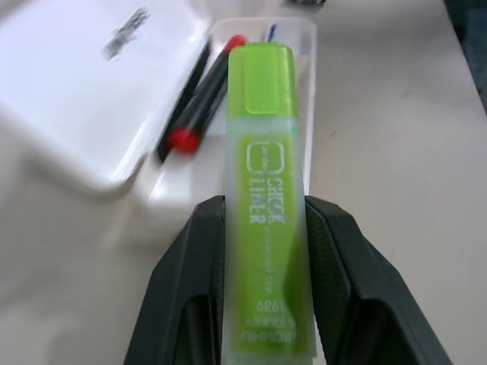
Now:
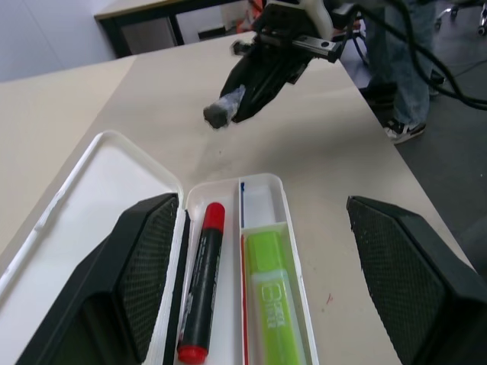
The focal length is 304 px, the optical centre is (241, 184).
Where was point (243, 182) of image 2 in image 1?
[274, 25]
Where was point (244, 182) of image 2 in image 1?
[276, 24]
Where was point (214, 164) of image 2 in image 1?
[249, 7]
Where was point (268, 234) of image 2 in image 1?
[288, 65]
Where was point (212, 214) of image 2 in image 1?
[236, 42]
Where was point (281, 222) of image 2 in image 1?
[305, 58]
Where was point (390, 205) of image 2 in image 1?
on the gripper
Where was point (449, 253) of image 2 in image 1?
on the gripper
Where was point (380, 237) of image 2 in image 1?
on the gripper
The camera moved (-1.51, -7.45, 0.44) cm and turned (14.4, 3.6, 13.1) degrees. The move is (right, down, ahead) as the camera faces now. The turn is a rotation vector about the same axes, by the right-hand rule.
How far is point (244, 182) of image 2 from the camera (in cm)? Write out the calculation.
In image 1: (276, 24)
Lens distortion: small
Without the rotation = (276, 24) rotated by (-14.4, -3.6, -13.1) degrees = (229, 110)
Shift in y = 110 − 182 = -72 px
Pixels from centre = 110 − 184 = -74 px
Depth = (focal length × move down − pixels from centre × move ahead) ÷ shift = (304 × (-7.45) − (-74) × 0.44) ÷ (-72) = (-2264.8 − (-32.56)) ÷ (-72) = -2232.24 ÷ (-72) = 31.0 cm
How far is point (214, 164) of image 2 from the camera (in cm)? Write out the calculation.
In image 1: (249, 7)
Lens distortion: small
Without the rotation = (249, 7) rotated by (-14.4, -3.6, -13.1) degrees = (202, 101)
Shift in y = 101 − 164 = -63 px
Pixels from centre = 101 − 184 = -83 px
Depth = (focal length × move down − pixels from centre × move ahead) ÷ shift = (304 × (-7.45) − (-83) × 0.44) ÷ (-63) = (-2264.8 − (-36.52)) ÷ (-63) = -2228.28 ÷ (-63) = 35.4 cm
